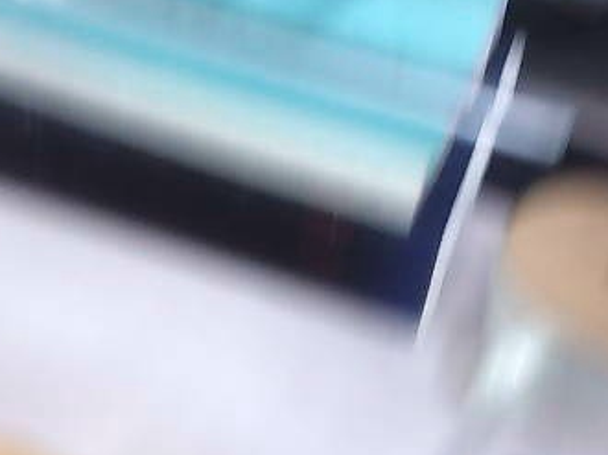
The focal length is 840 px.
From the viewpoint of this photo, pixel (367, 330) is 17.3 inches away.
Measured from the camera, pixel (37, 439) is 14.7 inches away.
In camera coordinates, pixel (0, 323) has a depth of 16.6 inches.
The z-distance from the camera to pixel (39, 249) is 18.3 inches.
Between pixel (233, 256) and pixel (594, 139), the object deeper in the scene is pixel (594, 139).
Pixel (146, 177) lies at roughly 17.8 inches from the camera.
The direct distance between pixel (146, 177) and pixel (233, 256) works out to 2.5 inches.
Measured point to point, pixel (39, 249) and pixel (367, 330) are 7.3 inches apart.
